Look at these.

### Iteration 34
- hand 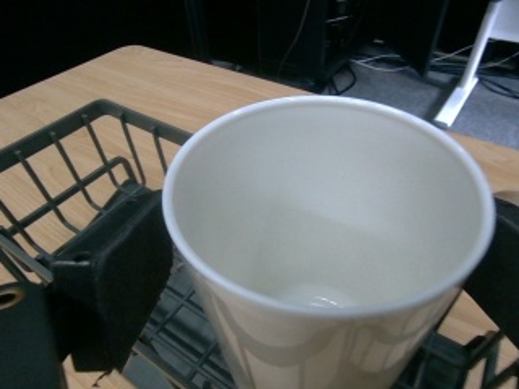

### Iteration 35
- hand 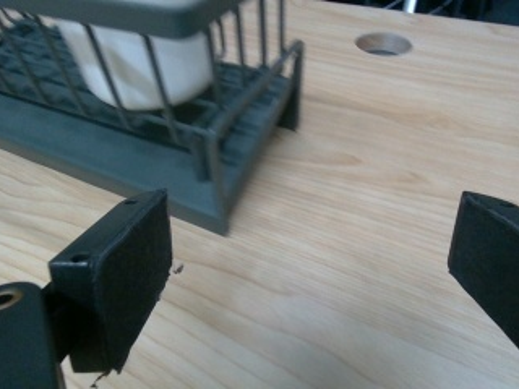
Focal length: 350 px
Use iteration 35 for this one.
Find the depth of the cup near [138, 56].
It's roughly 14.2 centimetres from the lens.
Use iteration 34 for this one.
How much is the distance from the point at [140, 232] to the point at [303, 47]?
Best guess: 142.0 centimetres.
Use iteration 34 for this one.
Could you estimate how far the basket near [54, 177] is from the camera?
I'd say 32.6 centimetres.
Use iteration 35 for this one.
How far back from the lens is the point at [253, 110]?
The point at [253, 110] sits about 19.0 centimetres away.
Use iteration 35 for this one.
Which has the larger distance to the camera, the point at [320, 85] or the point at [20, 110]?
the point at [320, 85]
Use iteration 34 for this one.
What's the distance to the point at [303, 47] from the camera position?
The camera is 135.9 centimetres from the point at [303, 47].
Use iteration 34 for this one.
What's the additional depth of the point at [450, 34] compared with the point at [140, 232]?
Just about 164.7 centimetres.
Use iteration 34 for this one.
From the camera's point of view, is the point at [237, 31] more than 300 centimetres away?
no
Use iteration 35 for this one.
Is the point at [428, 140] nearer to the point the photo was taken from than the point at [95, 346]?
no
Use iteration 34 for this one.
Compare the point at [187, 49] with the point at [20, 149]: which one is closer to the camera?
The closer one is the point at [20, 149].
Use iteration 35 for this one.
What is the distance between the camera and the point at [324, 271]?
15.7 centimetres from the camera.
